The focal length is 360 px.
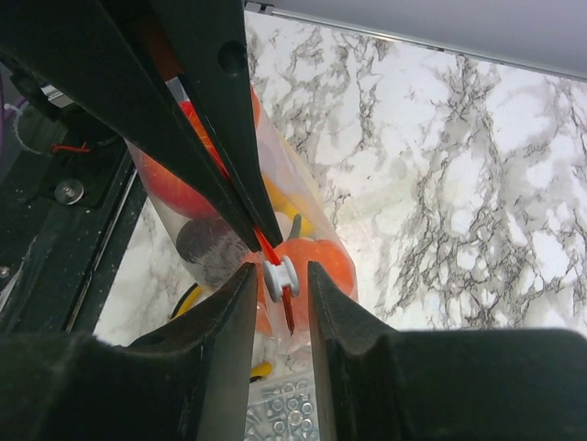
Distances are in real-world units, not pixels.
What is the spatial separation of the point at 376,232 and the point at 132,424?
371 mm

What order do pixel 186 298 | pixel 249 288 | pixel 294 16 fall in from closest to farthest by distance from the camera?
1. pixel 249 288
2. pixel 186 298
3. pixel 294 16

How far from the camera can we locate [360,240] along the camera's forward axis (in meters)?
0.395

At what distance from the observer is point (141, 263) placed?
374 mm

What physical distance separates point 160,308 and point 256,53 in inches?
13.49

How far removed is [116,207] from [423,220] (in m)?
0.344

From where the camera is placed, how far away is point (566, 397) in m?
0.030

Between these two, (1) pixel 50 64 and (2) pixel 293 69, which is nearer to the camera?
(1) pixel 50 64

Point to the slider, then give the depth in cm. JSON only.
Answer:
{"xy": [282, 276], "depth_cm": 13.7}

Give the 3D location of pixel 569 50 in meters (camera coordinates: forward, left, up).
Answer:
(0.512, -0.393, 0.246)

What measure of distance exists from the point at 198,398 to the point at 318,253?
0.157 m

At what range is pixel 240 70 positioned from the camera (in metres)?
0.096

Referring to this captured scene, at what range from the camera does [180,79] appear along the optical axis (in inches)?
3.74

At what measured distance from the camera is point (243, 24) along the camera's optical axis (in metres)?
0.087

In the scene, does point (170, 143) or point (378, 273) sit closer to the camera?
point (170, 143)

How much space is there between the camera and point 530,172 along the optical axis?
0.435m

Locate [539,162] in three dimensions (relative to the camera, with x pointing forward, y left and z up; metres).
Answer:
(0.441, -0.302, 0.075)

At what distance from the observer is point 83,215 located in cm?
38.8
